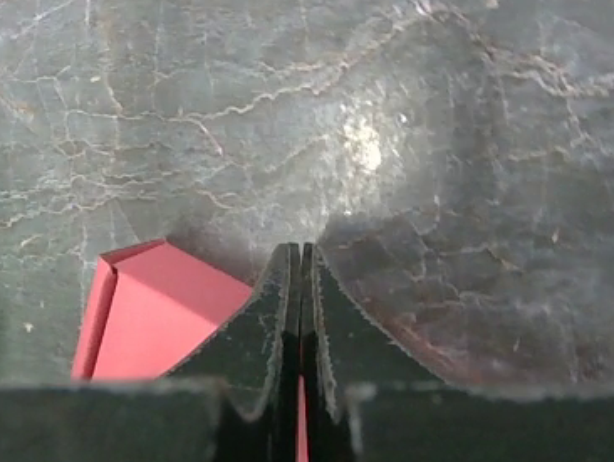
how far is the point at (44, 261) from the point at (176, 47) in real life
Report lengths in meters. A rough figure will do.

0.08 meters

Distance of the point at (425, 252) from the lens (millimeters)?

150 millimeters

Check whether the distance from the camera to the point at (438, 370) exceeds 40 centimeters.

No

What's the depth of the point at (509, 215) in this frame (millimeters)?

140 millimeters

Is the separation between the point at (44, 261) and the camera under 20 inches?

Yes

